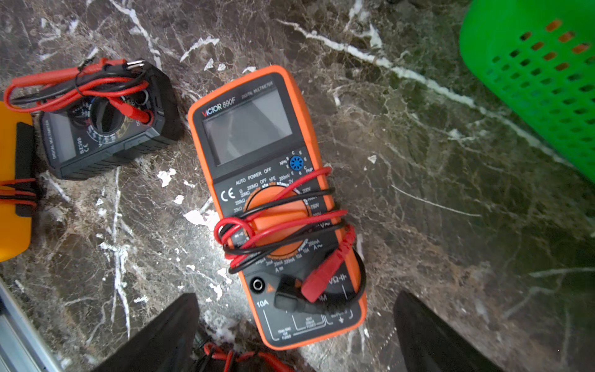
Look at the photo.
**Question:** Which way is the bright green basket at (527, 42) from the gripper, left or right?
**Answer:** right

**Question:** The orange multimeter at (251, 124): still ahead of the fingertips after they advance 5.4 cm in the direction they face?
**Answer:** yes

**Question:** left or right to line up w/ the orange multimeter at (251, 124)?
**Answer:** left

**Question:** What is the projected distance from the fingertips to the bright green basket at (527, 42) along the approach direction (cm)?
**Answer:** roughly 6.8 cm

